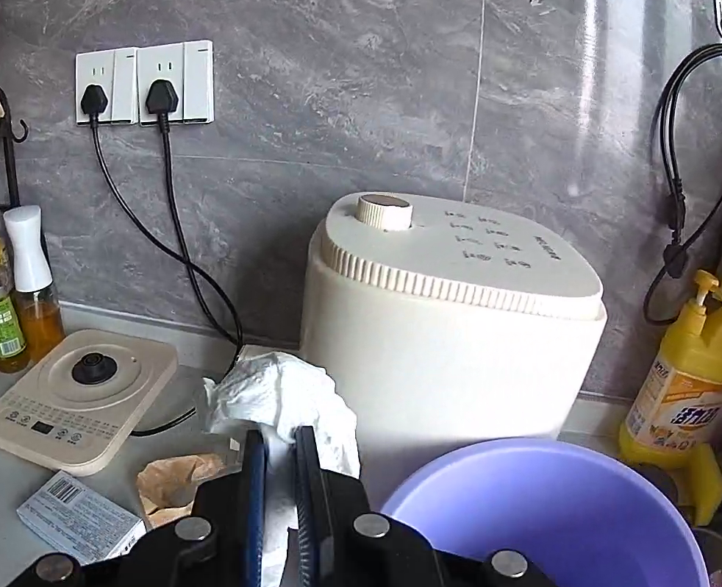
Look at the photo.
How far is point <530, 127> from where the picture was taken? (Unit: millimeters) 403 millimeters
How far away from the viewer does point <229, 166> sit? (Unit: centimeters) 45 centimeters
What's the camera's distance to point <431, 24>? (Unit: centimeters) 37 centimeters
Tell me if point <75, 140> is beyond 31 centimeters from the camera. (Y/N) Y
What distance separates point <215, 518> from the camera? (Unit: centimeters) 7 centimeters
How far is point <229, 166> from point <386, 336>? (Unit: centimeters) 30 centimeters
